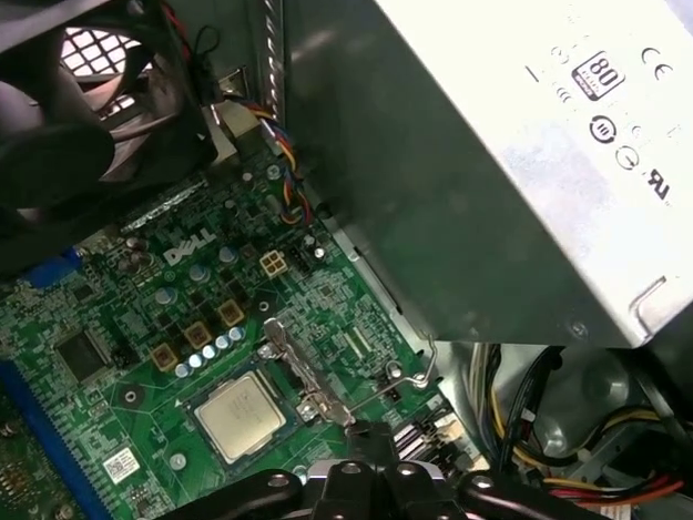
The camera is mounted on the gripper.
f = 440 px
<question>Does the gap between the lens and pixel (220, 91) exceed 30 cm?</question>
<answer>No</answer>
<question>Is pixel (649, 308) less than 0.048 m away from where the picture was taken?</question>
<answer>No</answer>
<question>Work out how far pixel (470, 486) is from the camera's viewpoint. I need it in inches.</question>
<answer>About 4.0 in</answer>
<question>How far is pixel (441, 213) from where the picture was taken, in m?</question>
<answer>About 0.130 m</answer>
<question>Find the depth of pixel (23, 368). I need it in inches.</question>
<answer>About 7.9 in</answer>
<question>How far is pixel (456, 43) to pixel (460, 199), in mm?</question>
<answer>About 37 mm</answer>
